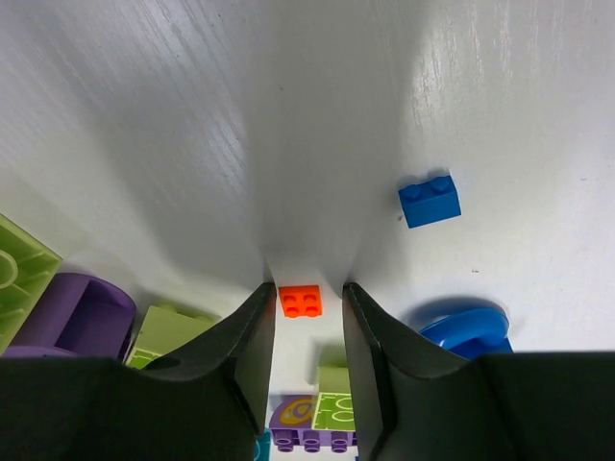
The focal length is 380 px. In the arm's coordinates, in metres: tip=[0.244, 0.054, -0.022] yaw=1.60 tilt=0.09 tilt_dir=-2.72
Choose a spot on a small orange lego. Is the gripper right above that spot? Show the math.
Small orange lego: at (300, 300)
Where the gripper would land: (307, 290)
Gap right in the picture ≈ -0.003 m
Gap up in the picture ≈ -0.004 m
Picture right, in the arm's axes = (cos(yaw), sin(yaw)) = (cos(1.60), sin(1.60)) = (-0.029, 1.000)
Picture up, in the arm's axes = (-sin(yaw), cos(yaw)) = (-1.000, -0.029)
Move = gap right × picture right + gap up × picture up = -0.003 × (-0.029, 1.000) + (-0.004) × (-1.000, -0.029) = (0.004, -0.003) m
Target = tip + move = (0.244, 0.054) + (0.004, -0.003) = (0.248, 0.051) m
Length of the move = √(0.004² + (-0.003)²) = 0.005 m
Lined up (within 0.02 m)? 0.005 < 0.02, so yes
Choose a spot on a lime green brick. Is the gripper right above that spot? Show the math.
Lime green brick: at (29, 264)
Where the gripper would land: (307, 290)
Gap right in the picture ≈ -0.096 m
Gap up in the picture ≈ 0.023 m
Picture right, in the arm's axes = (cos(yaw), sin(yaw)) = (cos(1.60), sin(1.60)) = (-0.029, 1.000)
Picture up, in the arm's axes = (-sin(yaw), cos(yaw)) = (-1.000, -0.029)
Move = gap right × picture right + gap up × picture up = -0.096 × (-0.029, 1.000) + 0.023 × (-1.000, -0.029) = (-0.020, -0.097) m
Target = tip + move = (0.244, 0.054) + (-0.020, -0.097) = (0.224, -0.043) m
Length of the move = √((-0.020)² + (-0.097)²) = 0.099 m
Lined up (within 0.02 m)? 0.099 ≥ 0.02, so no
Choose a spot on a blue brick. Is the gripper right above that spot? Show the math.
Blue brick: at (430, 202)
Where the gripper would land: (307, 290)
Gap right in the picture ≈ 0.036 m
Gap up in the picture ≈ 0.051 m
Picture right, in the arm's axes = (cos(yaw), sin(yaw)) = (cos(1.60), sin(1.60)) = (-0.029, 1.000)
Picture up, in the arm's axes = (-sin(yaw), cos(yaw)) = (-1.000, -0.029)
Move = gap right × picture right + gap up × picture up = 0.036 × (-0.029, 1.000) + 0.051 × (-1.000, -0.029) = (-0.052, 0.035) m
Target = tip + move = (0.244, 0.054) + (-0.052, 0.035) = (0.192, 0.089) m
Length of the move = √((-0.052)² + 0.035²) = 0.063 m
Lined up (within 0.02 m)? 0.063 ≥ 0.02, so no
